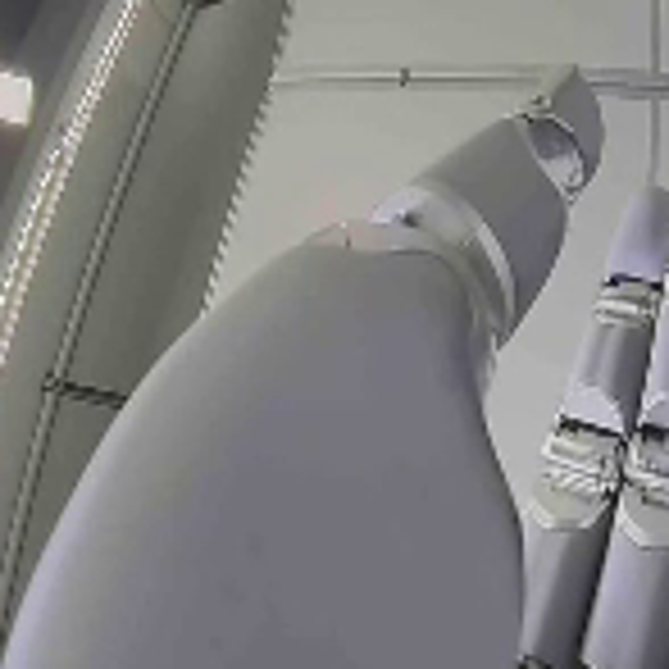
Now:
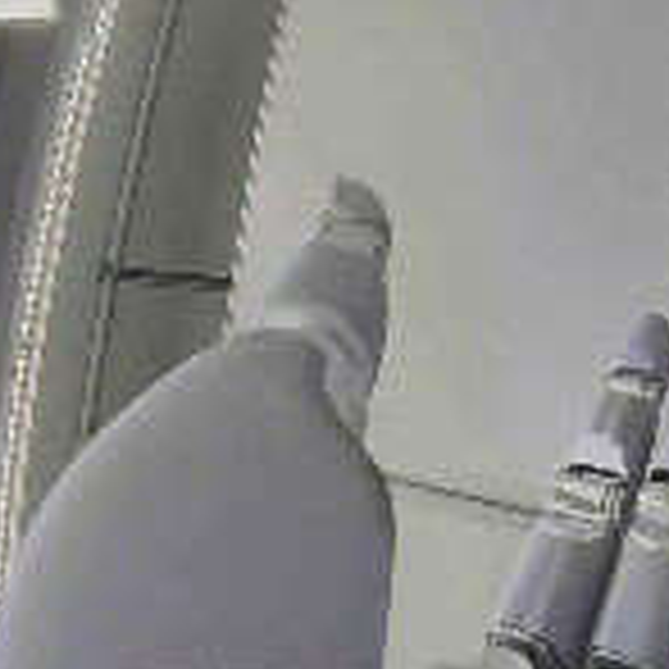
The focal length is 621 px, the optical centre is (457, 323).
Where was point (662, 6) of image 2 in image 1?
[610, 177]
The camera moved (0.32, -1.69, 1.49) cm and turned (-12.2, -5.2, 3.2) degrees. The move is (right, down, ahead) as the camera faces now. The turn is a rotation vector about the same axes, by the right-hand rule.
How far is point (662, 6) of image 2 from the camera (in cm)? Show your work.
Same point in image 1: (610, 177)
Lens distortion: too large to triangulate
Estimated depth ≈ 91.9 cm
